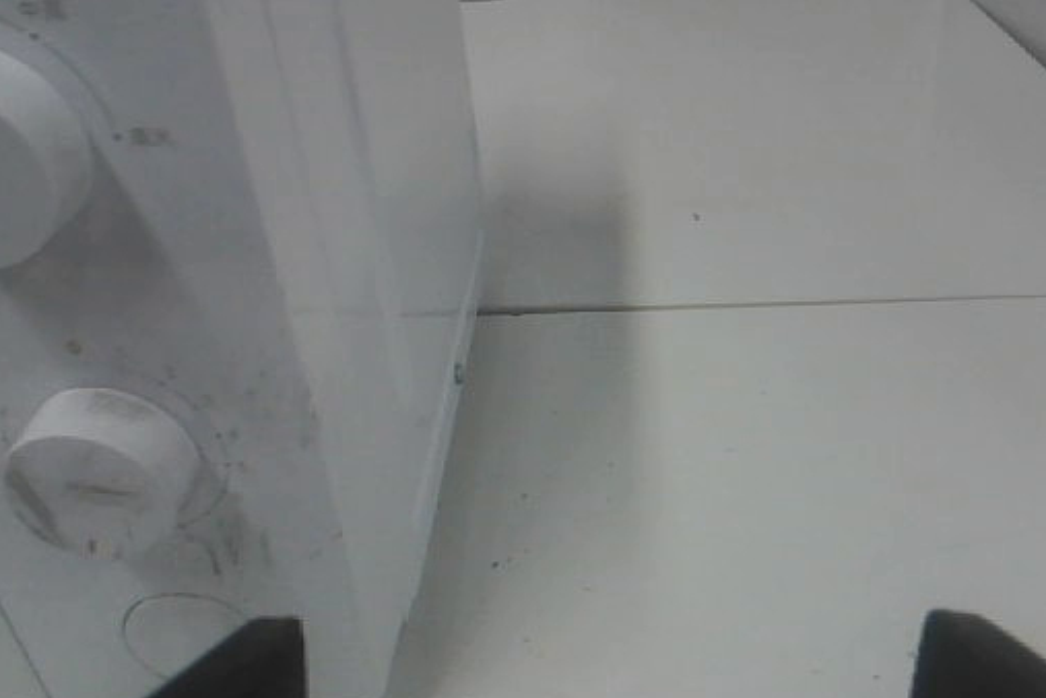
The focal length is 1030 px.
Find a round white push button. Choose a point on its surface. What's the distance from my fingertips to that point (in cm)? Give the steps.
Where the fingertips would meet: pixel (607, 687), depth ≈ 12.0 cm
Round white push button: pixel (17, 141), depth ≈ 18.1 cm
Forward = object depth - fingertip depth = 18.1 - 12.0 = 6.1 cm
Right of the fingertips ≈ -10.3 cm
Down from the fingertips ≈ -8.0 cm
Total distance = √(forward² + right² + down²) = √(6.1² + (-10.3)² + (-8.0)²) = 14.4 cm
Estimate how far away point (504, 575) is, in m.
0.367
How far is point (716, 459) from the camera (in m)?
0.421
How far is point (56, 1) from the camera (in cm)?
18.3
